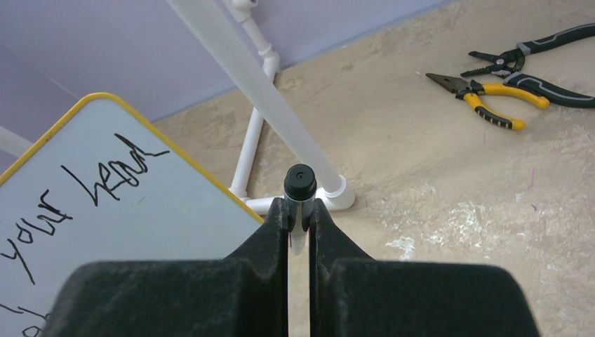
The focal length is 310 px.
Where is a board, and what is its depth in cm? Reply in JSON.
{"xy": [110, 198], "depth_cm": 32.6}
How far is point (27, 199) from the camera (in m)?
0.30
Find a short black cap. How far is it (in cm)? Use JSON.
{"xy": [300, 179], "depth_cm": 10.2}
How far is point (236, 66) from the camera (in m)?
0.23
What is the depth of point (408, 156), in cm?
41.7
